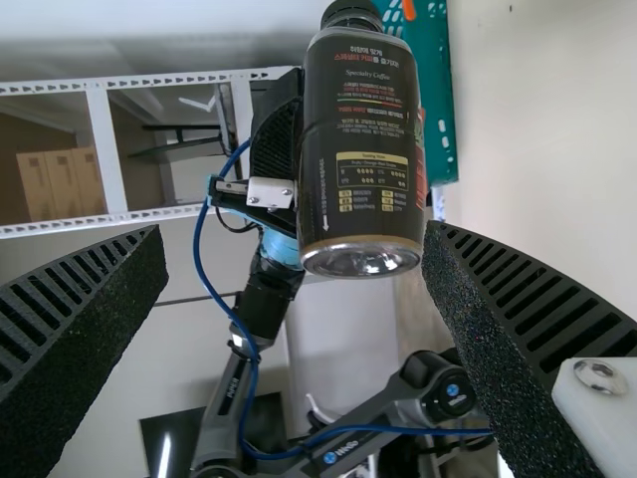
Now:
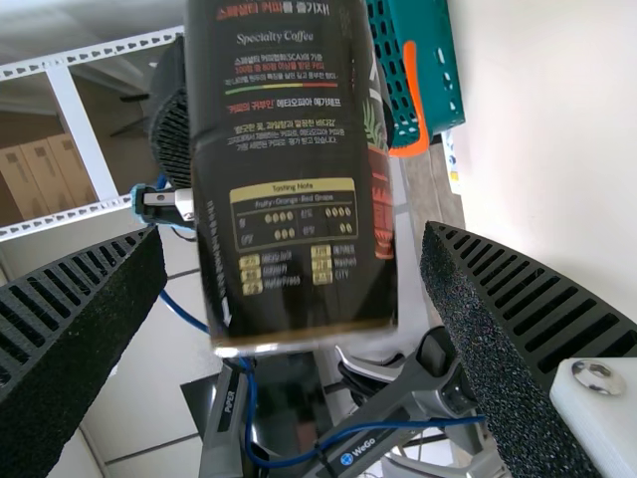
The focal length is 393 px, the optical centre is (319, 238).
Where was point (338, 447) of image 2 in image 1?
[323, 445]
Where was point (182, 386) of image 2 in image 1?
[141, 421]
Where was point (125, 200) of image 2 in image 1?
[133, 216]
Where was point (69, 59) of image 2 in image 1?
[109, 83]
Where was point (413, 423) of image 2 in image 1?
[395, 429]
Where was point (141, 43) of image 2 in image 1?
[177, 80]
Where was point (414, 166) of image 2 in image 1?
hidden
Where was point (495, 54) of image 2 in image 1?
[487, 126]
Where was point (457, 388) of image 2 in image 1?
[436, 401]
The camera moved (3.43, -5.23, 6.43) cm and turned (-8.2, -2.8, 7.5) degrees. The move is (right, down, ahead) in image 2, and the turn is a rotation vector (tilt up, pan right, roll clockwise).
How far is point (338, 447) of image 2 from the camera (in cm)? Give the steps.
Same point in image 1: (323, 445)
Lens distortion: small
With the camera's turn undone = (323, 445) rotated by (8.2, 2.8, -7.5) degrees = (363, 375)
Parallax in y = 375 − 447 = -72 px
Pixels from centre = 375 − 238 = 137 px
Depth = (focal length × move down − pixels from centre × move ahead) / parallax = (393 × (-5.23) − 137 × 6.43) / (-72) = (-2055.39 − 880.91) / (-72) = -2936.3 / (-72) = 40.8 cm
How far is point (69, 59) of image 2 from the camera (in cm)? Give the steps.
Same point in image 1: (109, 83)
Lens distortion: small
With the camera's turn undone = (109, 83) rotated by (8.2, 2.8, -7.5) degrees = (98, 49)
Parallax in x = 98 − 69 = 29 px
Pixels from centre = 98 − 319 = -221 px
Depth = (focal length × move right − pixels from centre × move ahead) / parallax = (393 × 3.43 − (-221) × 6.43) / 29 = (1347.99 − (-1421.03)) / 29 = 2769.02 / 29 = 95.5 cm
